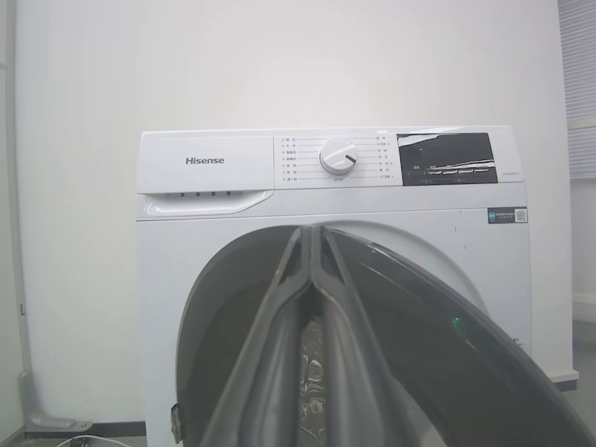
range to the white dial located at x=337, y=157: 44 centimeters
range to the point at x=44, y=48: 100 centimeters
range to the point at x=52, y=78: 100 centimeters
